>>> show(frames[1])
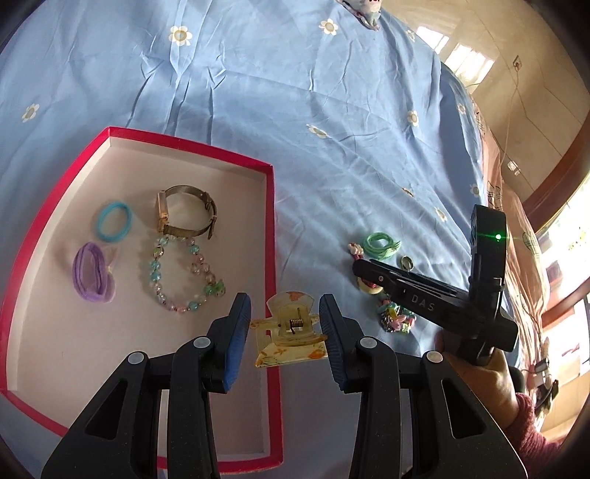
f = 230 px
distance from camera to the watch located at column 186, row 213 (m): 0.20
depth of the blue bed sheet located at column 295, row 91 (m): 0.39
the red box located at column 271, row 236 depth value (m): 0.20
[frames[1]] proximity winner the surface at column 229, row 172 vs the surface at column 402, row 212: surface at column 229, row 172
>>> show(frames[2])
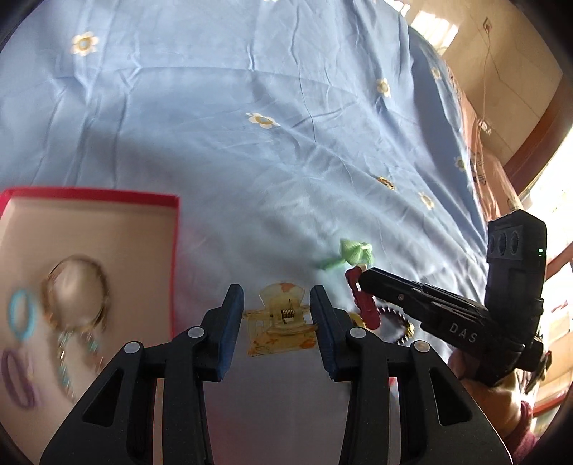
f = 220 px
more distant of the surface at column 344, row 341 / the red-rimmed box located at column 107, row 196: red-rimmed box located at column 107, row 196
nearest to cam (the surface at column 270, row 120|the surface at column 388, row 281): surface at column 388, row 281
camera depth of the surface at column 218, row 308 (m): 0.09
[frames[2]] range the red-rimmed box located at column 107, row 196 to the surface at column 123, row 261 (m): 0.06
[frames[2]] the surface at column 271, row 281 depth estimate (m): 0.18
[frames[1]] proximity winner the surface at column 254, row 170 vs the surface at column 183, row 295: surface at column 183, row 295
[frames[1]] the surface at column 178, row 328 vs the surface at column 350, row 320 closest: surface at column 350, row 320
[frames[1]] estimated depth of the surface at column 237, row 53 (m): 0.31
